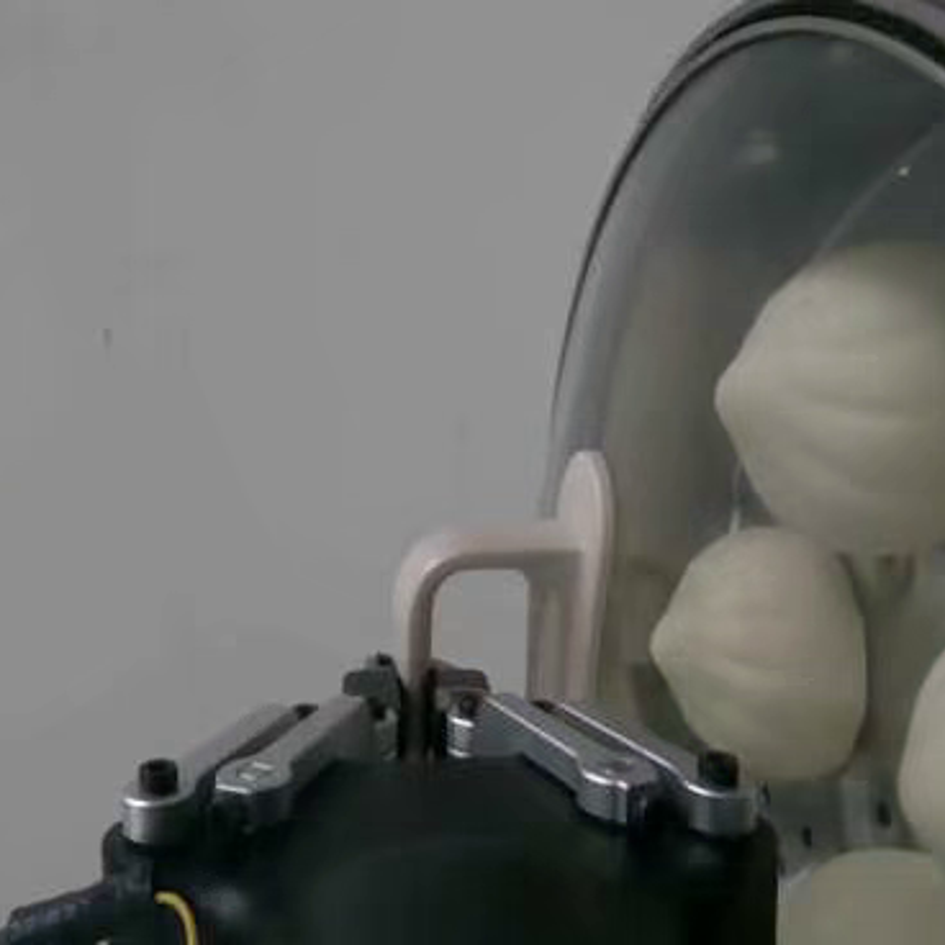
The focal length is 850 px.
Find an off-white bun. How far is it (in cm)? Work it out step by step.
Pixel: (869, 381)
Edges: (867, 247), (867, 550)
Apparent size = 550 - 247 = 303 px
Physical size: about 7.3 cm
Distance = focal length * physical size / apparent size = 850 * 7.3 / 303 = 20.5 cm
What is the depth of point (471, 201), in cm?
50.9
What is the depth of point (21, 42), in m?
0.51
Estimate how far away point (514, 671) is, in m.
0.52
